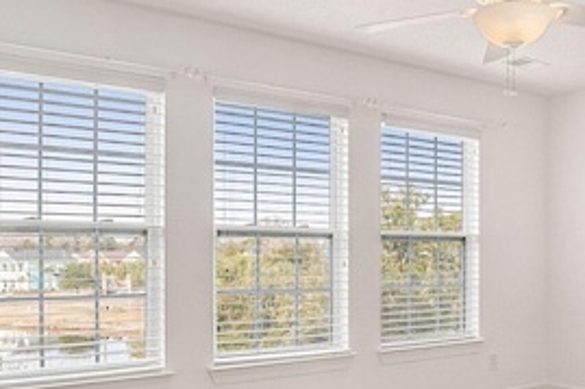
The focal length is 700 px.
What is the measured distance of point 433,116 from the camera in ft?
17.3

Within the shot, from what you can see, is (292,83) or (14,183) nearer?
(14,183)

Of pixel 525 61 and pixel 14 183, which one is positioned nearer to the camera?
pixel 14 183

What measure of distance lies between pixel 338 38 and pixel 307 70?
293 mm

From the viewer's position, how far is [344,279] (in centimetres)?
481

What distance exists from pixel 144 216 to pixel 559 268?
354cm

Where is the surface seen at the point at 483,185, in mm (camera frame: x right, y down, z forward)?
(1558, -72, 5566)

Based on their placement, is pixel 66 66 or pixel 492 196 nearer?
pixel 66 66

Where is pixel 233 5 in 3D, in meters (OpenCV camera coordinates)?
(-0.29, -1.04, 4.17)

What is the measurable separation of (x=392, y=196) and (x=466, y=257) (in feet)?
2.95

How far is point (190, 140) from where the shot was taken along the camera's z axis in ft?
14.2

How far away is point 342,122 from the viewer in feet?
16.0

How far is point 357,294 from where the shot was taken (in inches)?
191

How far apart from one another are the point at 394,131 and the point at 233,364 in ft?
6.75

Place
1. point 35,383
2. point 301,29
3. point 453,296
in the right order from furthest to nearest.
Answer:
point 453,296 > point 301,29 > point 35,383

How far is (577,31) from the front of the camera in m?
4.23

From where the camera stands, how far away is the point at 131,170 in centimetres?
420

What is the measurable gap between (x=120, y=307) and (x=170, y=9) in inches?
67.2

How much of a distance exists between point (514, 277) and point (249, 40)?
2.89m

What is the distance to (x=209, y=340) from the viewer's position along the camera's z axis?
14.1 feet

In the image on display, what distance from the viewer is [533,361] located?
573 centimetres

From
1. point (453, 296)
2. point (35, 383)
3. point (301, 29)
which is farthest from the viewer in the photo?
point (453, 296)

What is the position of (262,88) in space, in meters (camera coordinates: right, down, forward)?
(-0.16, -0.65, 4.56)
